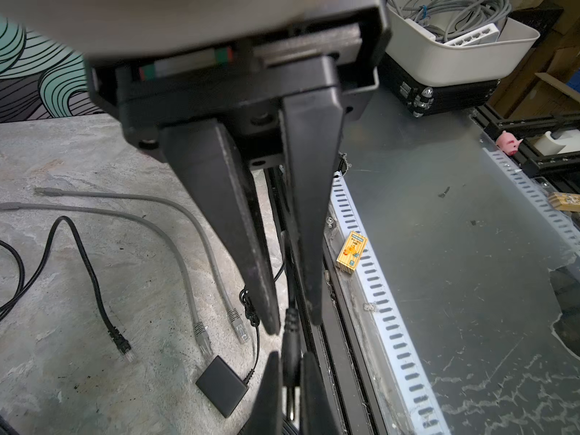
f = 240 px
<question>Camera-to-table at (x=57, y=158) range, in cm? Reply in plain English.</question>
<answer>Close to 47.9 cm.</answer>
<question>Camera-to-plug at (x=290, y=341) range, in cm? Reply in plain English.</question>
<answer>Close to 9.2 cm.</answer>
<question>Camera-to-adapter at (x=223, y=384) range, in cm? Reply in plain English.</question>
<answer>Close to 27.3 cm.</answer>
